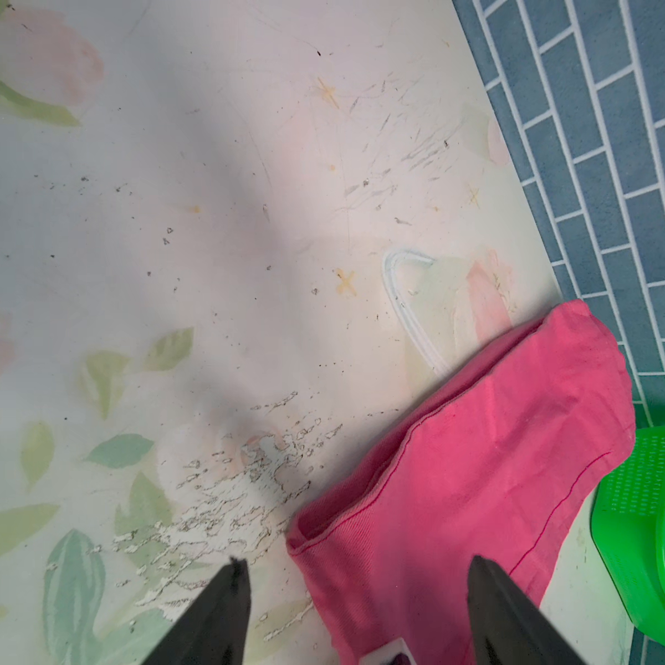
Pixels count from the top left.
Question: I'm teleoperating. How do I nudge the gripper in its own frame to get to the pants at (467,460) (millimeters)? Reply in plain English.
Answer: Using the gripper's own axes, the move from the fingertips to the pants at (467,460) is 102 mm right, 153 mm down and 207 mm forward.

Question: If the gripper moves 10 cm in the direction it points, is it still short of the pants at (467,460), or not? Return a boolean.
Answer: true

